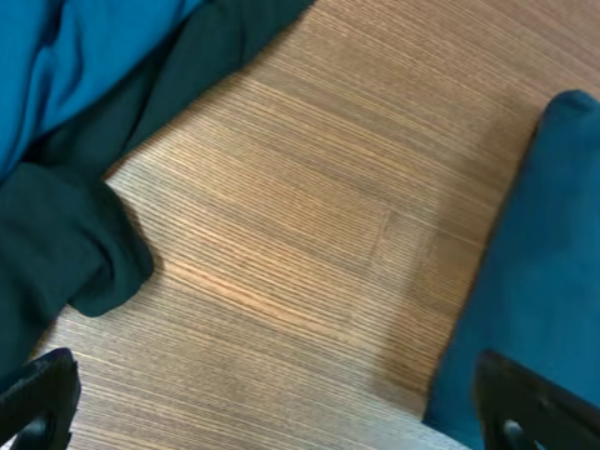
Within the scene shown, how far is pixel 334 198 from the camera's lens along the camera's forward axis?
270mm

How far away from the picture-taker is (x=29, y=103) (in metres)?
0.191

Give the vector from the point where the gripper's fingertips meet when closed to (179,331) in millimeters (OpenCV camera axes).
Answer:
(-65, 29, 139)

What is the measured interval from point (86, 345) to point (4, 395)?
17.0 centimetres

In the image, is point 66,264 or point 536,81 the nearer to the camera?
point 66,264

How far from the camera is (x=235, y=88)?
0.258 m

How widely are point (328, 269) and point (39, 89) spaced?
0.621ft

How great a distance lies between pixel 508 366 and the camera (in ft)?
0.275

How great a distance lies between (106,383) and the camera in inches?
8.66

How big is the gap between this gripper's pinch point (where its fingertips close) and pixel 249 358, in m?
0.158

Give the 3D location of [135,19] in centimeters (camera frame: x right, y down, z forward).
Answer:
(-8.9, -11.2, 21.4)

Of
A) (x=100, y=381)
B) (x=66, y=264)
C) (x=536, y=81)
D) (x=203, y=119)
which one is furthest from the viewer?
(x=536, y=81)

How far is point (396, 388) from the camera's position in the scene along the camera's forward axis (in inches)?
10.58

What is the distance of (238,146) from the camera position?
0.836 feet

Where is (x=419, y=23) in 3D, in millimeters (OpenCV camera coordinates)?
(88, -149, 303)

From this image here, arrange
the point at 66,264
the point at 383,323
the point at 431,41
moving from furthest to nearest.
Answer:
1. the point at 431,41
2. the point at 383,323
3. the point at 66,264

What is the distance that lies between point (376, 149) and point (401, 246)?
0.226ft

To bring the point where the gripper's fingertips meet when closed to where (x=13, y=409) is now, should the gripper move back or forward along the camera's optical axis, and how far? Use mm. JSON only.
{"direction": "back", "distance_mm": 26}

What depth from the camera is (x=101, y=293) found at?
0.651 ft

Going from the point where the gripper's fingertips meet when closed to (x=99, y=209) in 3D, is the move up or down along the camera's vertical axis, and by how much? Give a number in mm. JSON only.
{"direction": "up", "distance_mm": 41}

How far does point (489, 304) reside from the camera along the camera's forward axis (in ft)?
0.909

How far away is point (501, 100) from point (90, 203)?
297 mm

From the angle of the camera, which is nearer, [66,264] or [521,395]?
[521,395]

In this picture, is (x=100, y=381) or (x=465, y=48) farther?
(x=465, y=48)

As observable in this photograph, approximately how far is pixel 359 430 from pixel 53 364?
22.2 centimetres

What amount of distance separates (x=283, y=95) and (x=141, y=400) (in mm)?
205

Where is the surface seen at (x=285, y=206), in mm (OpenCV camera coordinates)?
(-9, -12, 259)
